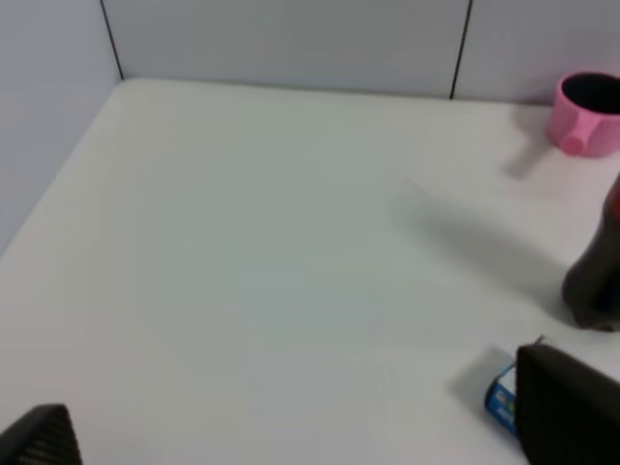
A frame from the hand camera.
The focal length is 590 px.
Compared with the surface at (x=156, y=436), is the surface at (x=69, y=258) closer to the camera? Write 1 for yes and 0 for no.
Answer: 0
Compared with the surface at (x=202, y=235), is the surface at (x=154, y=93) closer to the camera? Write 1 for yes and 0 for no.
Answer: 0
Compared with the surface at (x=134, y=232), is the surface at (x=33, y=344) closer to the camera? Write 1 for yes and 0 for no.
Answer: 1
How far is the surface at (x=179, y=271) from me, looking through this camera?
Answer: 50.9 centimetres
